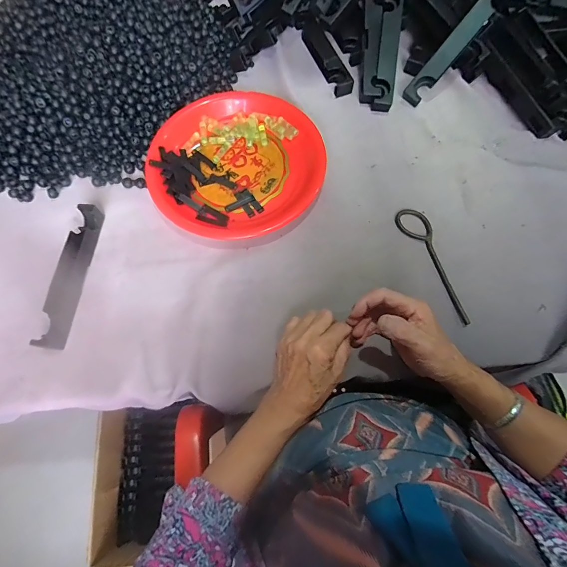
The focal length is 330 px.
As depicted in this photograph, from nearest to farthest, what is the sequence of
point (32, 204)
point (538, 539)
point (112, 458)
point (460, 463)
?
point (538, 539) → point (460, 463) → point (32, 204) → point (112, 458)

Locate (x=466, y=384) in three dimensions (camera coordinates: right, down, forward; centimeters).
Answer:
(19.6, 10.8, 35.5)

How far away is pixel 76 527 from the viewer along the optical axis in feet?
3.38

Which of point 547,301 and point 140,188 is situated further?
point 140,188

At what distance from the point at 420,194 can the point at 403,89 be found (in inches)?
7.64

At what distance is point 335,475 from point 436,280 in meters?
0.28

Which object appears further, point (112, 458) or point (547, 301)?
point (112, 458)

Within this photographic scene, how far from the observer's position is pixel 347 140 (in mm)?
524

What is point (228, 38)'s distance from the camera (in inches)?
23.57

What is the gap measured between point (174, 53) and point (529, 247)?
2.020ft

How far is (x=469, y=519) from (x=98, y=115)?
650 mm

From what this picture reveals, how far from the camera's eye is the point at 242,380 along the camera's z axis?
40.9 cm

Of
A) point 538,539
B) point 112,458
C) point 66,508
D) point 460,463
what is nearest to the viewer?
point 538,539

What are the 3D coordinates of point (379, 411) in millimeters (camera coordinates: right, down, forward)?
(116, 154, 401)

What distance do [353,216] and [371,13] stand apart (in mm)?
357

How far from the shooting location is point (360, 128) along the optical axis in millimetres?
536

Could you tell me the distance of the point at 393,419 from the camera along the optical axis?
15.24 inches

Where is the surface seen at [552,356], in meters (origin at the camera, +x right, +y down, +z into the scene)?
(0.336, 0.091, 0.414)

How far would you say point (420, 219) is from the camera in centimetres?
47.3

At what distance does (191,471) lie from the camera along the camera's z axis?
1.280 feet

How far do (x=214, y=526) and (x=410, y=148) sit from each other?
555 millimetres

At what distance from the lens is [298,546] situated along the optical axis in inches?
9.67

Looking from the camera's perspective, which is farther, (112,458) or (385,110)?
(112,458)
